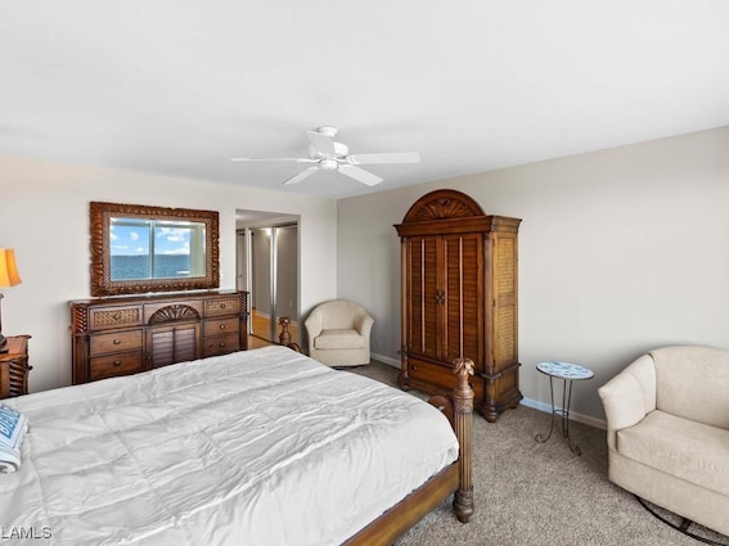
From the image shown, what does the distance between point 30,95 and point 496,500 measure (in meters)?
3.63

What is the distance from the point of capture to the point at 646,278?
291cm

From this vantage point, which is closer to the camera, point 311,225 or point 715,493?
point 715,493

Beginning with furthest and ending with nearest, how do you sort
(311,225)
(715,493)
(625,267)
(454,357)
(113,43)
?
(311,225) > (454,357) > (625,267) > (715,493) > (113,43)

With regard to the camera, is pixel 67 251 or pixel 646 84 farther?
pixel 67 251

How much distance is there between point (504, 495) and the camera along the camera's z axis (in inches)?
90.8

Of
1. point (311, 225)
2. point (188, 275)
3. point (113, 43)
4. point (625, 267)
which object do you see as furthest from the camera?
point (311, 225)

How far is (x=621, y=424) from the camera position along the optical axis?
2284 mm

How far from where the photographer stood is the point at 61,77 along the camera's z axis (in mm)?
1911

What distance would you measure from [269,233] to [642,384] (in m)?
5.34

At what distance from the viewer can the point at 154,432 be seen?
173 centimetres

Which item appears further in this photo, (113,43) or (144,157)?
(144,157)

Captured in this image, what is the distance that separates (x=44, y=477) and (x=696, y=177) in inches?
163

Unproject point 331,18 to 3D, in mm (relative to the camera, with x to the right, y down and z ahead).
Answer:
(-127, -981, 1419)

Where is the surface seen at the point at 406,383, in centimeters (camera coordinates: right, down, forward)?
(47, 121, 402)

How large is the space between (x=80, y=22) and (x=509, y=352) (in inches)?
147

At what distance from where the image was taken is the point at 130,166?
3.72 metres

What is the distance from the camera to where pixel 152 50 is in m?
1.65

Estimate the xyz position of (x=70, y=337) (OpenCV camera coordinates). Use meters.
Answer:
(-2.85, 0.62, 3.64)

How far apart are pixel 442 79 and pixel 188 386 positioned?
2.32 m

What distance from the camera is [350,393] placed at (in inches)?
86.6

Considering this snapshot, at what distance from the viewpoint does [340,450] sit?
62.0 inches

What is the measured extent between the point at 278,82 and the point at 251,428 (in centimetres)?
176
